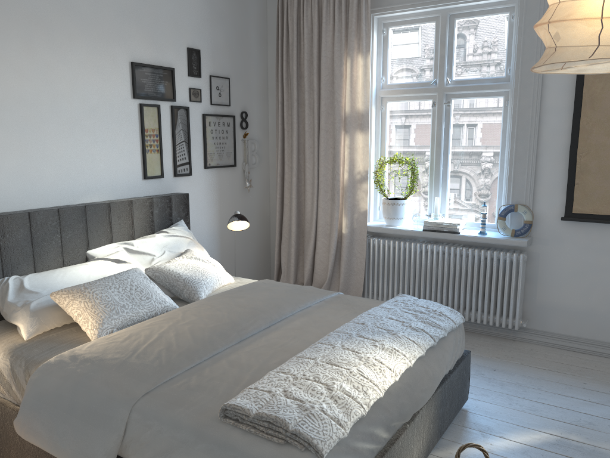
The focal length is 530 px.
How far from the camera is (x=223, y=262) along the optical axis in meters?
4.39

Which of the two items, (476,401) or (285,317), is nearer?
(285,317)

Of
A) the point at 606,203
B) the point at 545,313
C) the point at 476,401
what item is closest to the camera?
the point at 476,401

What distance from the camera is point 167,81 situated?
369cm

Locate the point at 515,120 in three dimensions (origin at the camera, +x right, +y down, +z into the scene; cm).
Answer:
(144, -81, 360)

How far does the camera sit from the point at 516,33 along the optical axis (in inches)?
139

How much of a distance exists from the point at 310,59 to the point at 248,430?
3.24 metres

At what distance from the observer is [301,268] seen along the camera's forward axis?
448 centimetres

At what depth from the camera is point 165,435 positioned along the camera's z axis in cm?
171

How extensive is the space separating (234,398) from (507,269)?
2.55m

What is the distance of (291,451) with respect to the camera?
1534 mm

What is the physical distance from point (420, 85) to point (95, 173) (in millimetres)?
2437

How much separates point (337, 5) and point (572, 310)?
275 cm

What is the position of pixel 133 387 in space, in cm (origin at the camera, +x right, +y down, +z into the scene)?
(-62, 54, 190)

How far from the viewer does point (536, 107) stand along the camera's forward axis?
3.51m

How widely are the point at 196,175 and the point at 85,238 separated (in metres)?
1.15

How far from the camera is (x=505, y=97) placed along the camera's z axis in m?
3.72

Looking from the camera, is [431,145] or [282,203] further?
[282,203]

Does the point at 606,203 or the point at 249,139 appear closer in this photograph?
the point at 606,203

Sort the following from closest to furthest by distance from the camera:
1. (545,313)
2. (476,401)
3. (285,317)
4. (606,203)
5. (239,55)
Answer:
(285,317), (476,401), (606,203), (545,313), (239,55)

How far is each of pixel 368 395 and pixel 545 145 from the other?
251 cm

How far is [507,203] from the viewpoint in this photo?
3.71 m

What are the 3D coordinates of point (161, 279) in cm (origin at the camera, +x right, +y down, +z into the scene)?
(-79, 22, 291)
